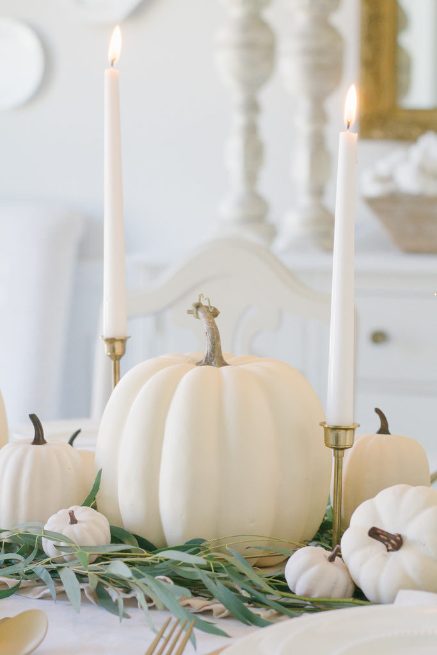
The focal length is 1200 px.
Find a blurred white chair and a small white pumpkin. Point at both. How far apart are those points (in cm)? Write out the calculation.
Blurred white chair: pixel (238, 305), depth ≈ 216.1 cm
Small white pumpkin: pixel (381, 466), depth ≈ 109.8 cm
Offset across the image ≈ 20.2 cm
Depth offset = 216.1 − 109.8 = 106.3 cm
Straight-line distance = √(offset across the image² + depth offset²) = √(20.2² + 106.3²) = 108.2 cm
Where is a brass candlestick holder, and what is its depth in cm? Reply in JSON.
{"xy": [338, 448], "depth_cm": 101.0}
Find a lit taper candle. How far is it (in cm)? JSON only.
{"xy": [342, 281], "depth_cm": 100.7}
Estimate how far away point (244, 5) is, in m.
2.949
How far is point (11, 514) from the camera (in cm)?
106.7
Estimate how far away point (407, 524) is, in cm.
96.1
